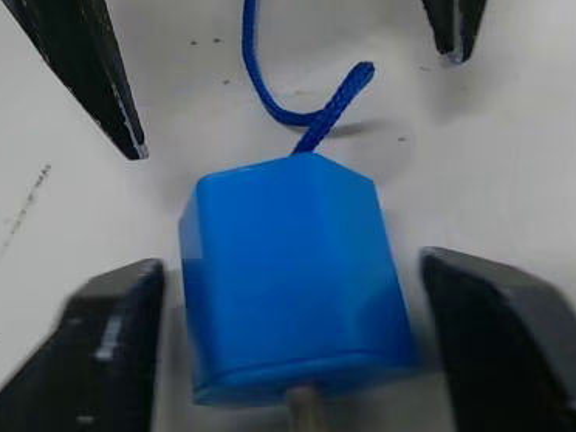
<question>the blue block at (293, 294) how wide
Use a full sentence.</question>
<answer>The span of the blue block at (293, 294) from edge to edge is 3.3 cm.</answer>
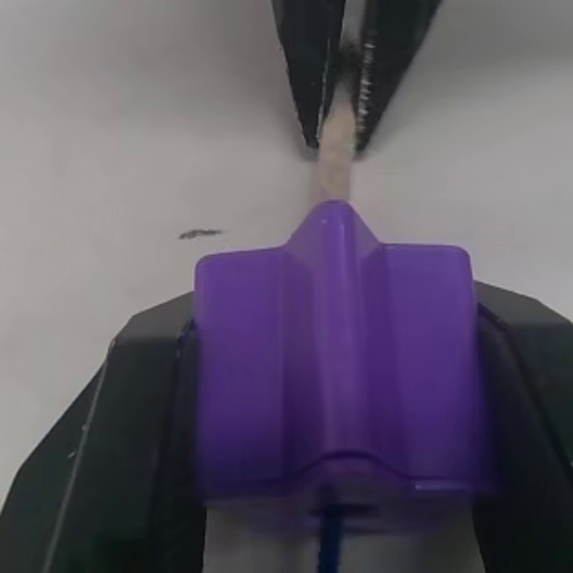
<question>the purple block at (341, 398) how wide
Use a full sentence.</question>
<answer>The span of the purple block at (341, 398) from edge to edge is 2.9 cm.</answer>
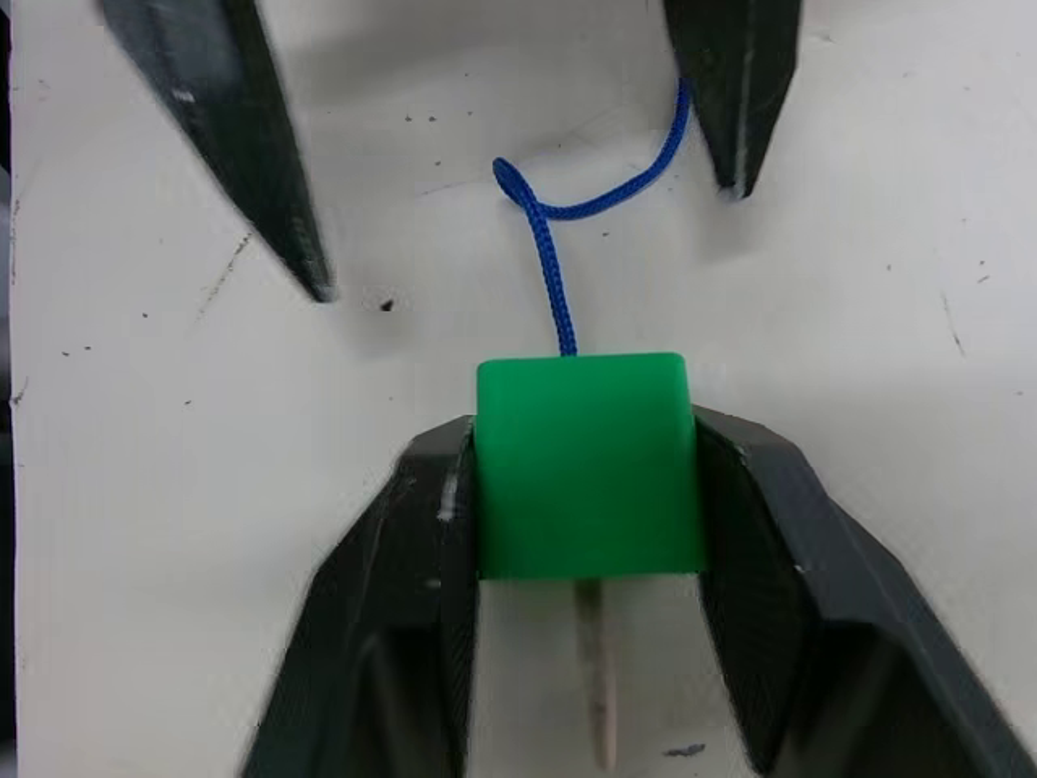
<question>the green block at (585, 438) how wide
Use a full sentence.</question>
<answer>The span of the green block at (585, 438) from edge to edge is 2.8 cm.</answer>
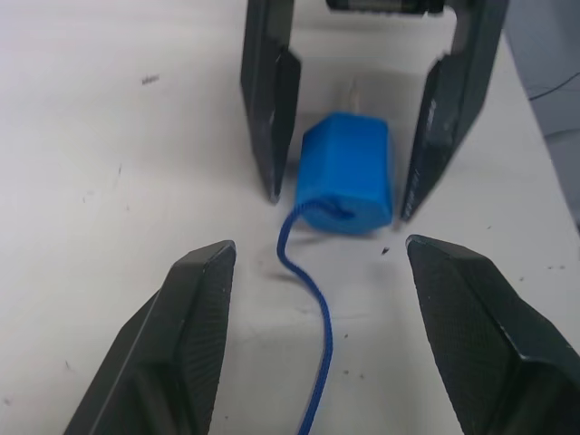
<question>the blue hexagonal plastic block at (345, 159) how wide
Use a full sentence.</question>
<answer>The span of the blue hexagonal plastic block at (345, 159) from edge to edge is 2.8 cm.</answer>
